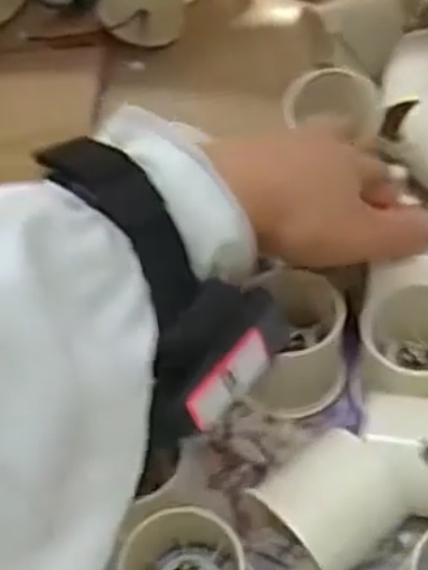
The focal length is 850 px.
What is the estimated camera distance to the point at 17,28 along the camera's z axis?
60.4cm

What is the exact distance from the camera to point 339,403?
412 mm

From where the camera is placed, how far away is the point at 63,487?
25.4 centimetres

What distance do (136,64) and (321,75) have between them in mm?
150

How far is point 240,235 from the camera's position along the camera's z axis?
12.27 inches

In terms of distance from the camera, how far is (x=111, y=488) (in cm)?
26.5

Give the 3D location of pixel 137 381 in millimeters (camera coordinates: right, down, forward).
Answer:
(-24, 31, 269)

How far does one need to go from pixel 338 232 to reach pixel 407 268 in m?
0.058

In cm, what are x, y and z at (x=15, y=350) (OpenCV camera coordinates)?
(-5.6, 1.9, 24.2)

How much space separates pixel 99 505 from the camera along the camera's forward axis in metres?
0.264

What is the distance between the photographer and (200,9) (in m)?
0.604

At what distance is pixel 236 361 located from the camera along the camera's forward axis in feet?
1.011

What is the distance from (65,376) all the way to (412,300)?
0.225 meters

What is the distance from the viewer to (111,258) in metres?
0.280

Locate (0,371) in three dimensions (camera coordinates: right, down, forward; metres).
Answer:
(-0.060, 0.025, 0.241)
